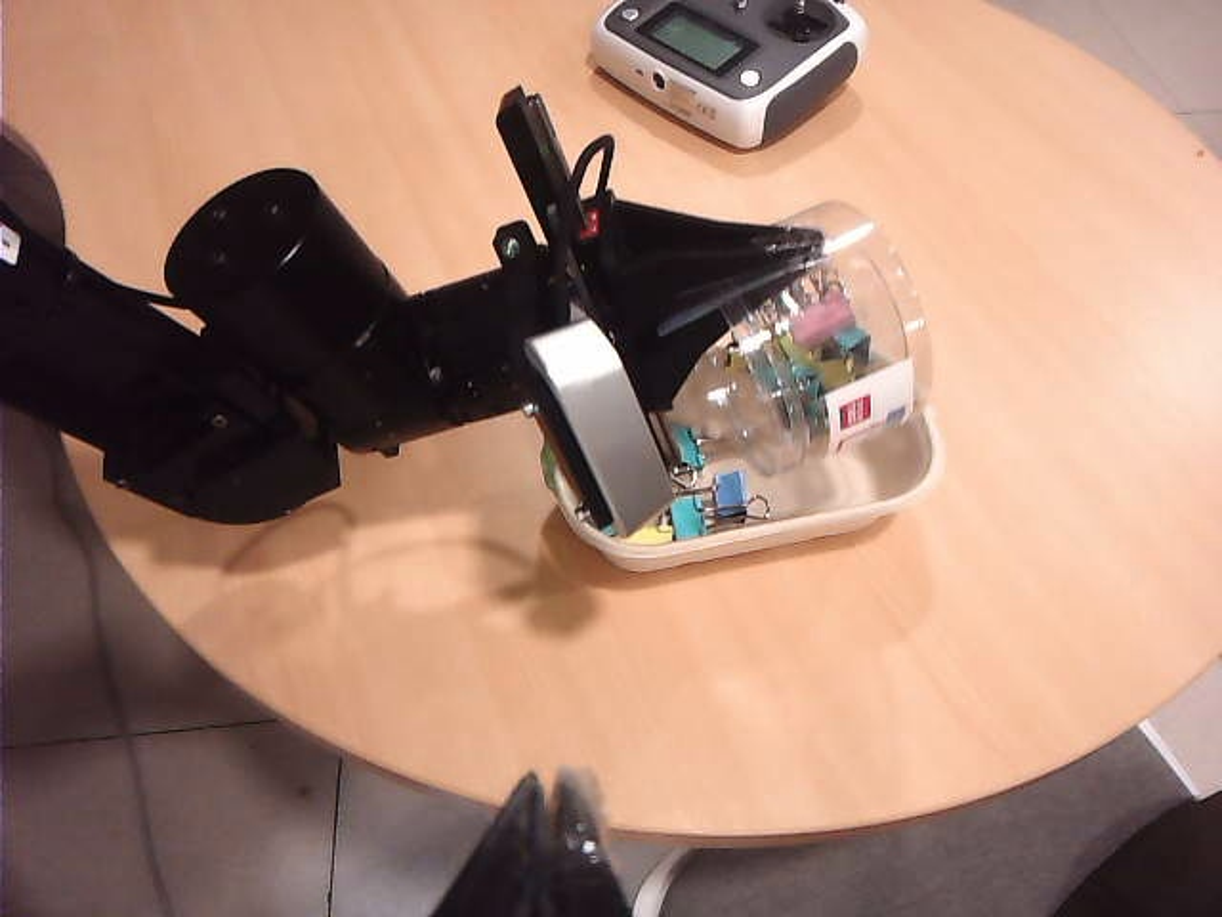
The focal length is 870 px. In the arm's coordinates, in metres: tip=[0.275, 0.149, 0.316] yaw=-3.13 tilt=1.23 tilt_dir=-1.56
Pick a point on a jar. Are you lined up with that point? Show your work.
Jar: pixel (825, 356)
Where the gripper would land, going straight down: below the image
Error right in the image: about 0.081 m
Error up in the image: about 0.211 m
Image right, in the arm's axes = (cos(yaw), sin(yaw)) = (cos(-3.13), sin(-3.13)) = (-1.000, -0.012)
Image up, in the arm's axes = (-sin(yaw), cos(yaw)) = (0.012, -1.000)
Move = error right * image right + error up * image up = 0.081 * (-1.000, -0.012) + 0.211 * (0.012, -1.000) = (-0.078, -0.212) m
New position = tip + move = (0.275, 0.149) + (-0.078, -0.212) = (0.197, -0.063) m
Length of the move = sqrt((-0.078)^2 + (-0.212)^2) = 0.226 m
Lined up (within 0.02 m)? 0.226 >= 0.02, so no
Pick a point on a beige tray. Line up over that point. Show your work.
Beige tray: pixel (907, 488)
Where the gripper would land, going straight down: below the image
Error right in the image: about 0.141 m
Error up in the image: about 0.224 m
Image right, in the arm's axes = (cos(yaw), sin(yaw)) = (cos(-3.13), sin(-3.13)) = (-1.000, -0.012)
Image up, in the arm's axes = (-sin(yaw), cos(yaw)) = (0.012, -1.000)
Move = error right * image right + error up * image up = 0.141 * (-1.000, -0.012) + 0.224 * (0.012, -1.000) = (-0.138, -0.226) m
New position = tip + move = (0.275, 0.149) + (-0.138, -0.226) = (0.137, -0.077) m
Length of the move = sqrt((-0.138)^2 + (-0.226)^2) = 0.265 m
Lined up already (within 0.02 m)? 0.265 >= 0.02, so no
